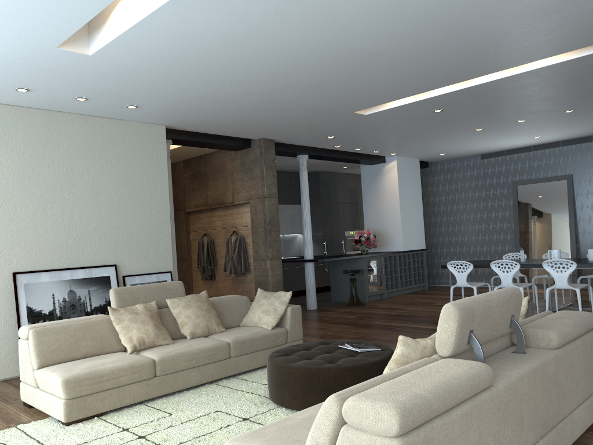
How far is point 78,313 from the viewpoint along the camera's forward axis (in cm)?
598

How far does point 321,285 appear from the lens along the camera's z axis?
12463 mm

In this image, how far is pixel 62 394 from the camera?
3813mm

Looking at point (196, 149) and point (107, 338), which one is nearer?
point (107, 338)

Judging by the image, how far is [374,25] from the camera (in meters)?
4.19

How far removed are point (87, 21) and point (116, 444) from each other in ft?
9.83

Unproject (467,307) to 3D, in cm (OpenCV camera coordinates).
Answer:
(82, 41, 247)

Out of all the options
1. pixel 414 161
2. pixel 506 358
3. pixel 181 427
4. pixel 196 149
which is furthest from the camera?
pixel 414 161

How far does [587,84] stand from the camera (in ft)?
20.9

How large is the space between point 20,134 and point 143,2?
113 inches

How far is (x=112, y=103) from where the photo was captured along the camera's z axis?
232 inches

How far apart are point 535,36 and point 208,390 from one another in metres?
4.33

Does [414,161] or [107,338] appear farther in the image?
[414,161]

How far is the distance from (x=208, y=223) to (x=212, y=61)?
517 centimetres

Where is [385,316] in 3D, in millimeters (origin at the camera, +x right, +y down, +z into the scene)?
(1426, 1500, 8187)

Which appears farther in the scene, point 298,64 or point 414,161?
point 414,161

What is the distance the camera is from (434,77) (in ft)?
18.6

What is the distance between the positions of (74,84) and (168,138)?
2.32 metres

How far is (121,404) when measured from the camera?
13.5 ft

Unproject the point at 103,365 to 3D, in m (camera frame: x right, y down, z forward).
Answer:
(-1.54, 1.15, 4.12)

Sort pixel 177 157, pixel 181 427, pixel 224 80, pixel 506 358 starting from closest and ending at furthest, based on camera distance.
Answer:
pixel 506 358
pixel 181 427
pixel 224 80
pixel 177 157

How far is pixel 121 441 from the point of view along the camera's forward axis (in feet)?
11.2

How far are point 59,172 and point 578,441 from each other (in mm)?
5690
